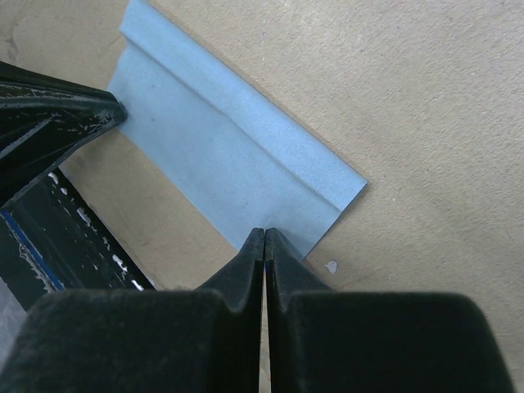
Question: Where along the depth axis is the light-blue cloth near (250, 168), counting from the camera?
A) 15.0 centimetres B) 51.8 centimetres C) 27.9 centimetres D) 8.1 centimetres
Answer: A)

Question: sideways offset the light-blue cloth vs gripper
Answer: Left by 0.7 centimetres.

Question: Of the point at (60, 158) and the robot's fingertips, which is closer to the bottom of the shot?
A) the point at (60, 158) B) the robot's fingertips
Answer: B)

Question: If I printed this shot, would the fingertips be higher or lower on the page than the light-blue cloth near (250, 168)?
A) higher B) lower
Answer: B)

